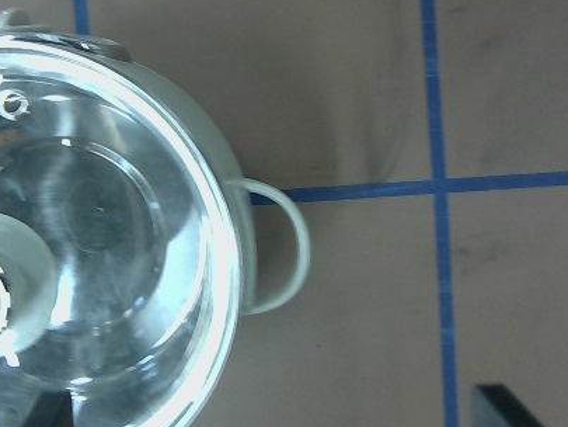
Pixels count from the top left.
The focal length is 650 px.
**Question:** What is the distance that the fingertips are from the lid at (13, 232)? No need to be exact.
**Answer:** The gap between the jaw tips and the lid at (13, 232) is about 7 inches.

